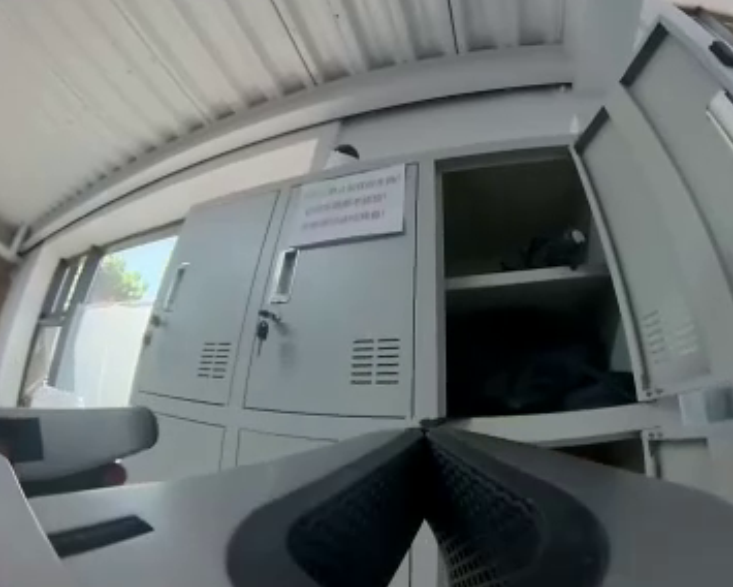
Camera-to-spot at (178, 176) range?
About 175.6 centimeters

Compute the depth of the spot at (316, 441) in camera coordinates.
About 40.1 centimeters

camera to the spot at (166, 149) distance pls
About 179.9 centimeters

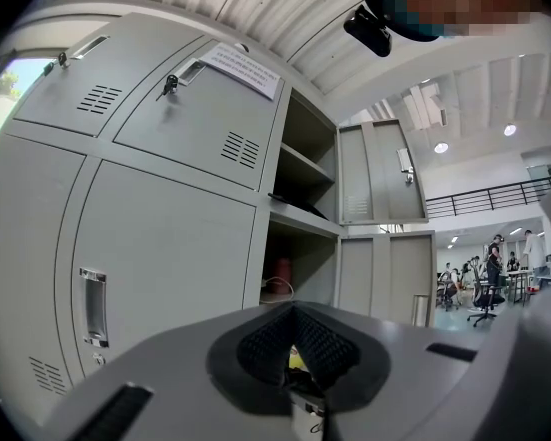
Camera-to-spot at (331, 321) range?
About 7.2 centimeters

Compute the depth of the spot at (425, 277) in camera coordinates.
About 23.3 centimeters

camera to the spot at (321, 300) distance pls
About 46.2 centimeters

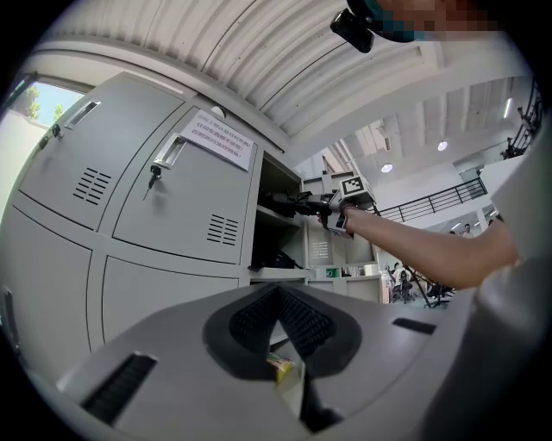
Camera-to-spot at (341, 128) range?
About 105.6 centimeters

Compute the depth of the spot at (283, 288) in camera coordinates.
About 9.9 centimeters

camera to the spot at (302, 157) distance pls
About 144.4 centimeters

